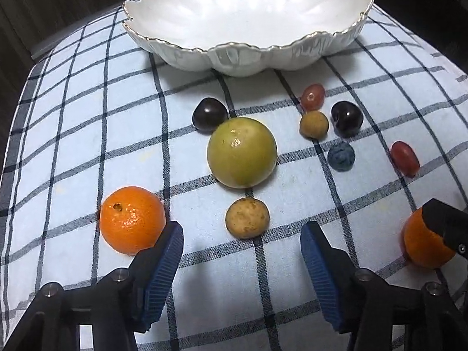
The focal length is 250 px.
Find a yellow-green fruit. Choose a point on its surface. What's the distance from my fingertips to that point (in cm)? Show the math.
Where the fingertips would meet: at (241, 228), depth ≈ 13.1 cm
Yellow-green fruit: at (241, 146), depth ≈ 15.6 cm
Ahead = object depth - fingertip depth = 15.6 - 13.1 = 2.5 cm
Right of the fingertips ≈ 0.0 cm
Down from the fingertips ≈ -4.4 cm
Total distance = √(ahead² + right² + down²) = √(2.5² + 0.0² + (-4.4)²) = 5.1 cm
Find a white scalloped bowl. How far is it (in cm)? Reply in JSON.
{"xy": [250, 14], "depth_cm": 30.3}
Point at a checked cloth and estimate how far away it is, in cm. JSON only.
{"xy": [243, 342], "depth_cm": 12.7}
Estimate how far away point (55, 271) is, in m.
0.148
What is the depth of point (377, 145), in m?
0.193
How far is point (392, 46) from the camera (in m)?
0.260
